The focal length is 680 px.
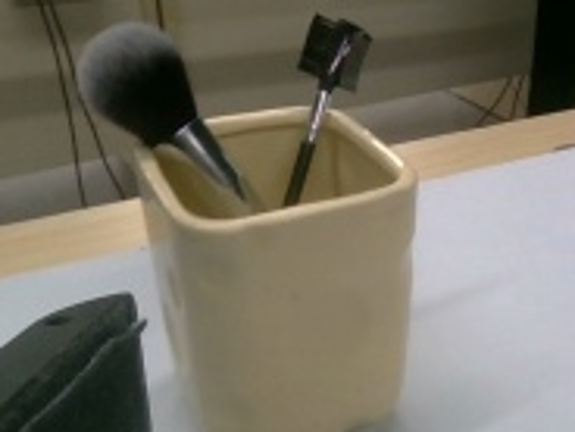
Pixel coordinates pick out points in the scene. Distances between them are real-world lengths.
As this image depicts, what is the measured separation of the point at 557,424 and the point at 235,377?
0.14 m

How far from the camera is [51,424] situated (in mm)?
72

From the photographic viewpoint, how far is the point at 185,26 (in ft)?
4.83

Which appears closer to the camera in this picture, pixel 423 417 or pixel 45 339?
pixel 45 339

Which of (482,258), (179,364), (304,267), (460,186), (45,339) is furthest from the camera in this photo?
(460,186)

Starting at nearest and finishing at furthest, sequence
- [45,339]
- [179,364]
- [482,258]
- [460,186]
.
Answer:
[45,339] → [179,364] → [482,258] → [460,186]

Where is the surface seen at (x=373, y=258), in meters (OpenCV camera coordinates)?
(0.028, 0.014, 0.220)

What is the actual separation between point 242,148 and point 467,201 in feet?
0.67

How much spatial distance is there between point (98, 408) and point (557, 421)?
0.769ft

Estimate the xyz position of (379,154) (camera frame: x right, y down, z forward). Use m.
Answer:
(0.033, -0.021, 0.239)

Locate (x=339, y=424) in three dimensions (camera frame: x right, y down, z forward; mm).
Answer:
(20, 79, 253)

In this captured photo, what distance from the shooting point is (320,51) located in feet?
0.88

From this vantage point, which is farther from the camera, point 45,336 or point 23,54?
point 23,54

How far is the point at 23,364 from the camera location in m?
0.08

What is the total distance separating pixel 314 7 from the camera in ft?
5.13

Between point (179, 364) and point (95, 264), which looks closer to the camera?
point (179, 364)

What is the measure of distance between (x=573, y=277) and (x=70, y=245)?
30.1 centimetres

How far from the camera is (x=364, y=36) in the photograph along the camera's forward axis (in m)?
0.27

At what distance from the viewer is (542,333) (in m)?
0.31

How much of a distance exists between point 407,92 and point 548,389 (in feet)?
5.07

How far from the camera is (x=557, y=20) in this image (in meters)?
1.36

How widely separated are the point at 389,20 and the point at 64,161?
0.80 metres

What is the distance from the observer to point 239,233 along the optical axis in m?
0.20
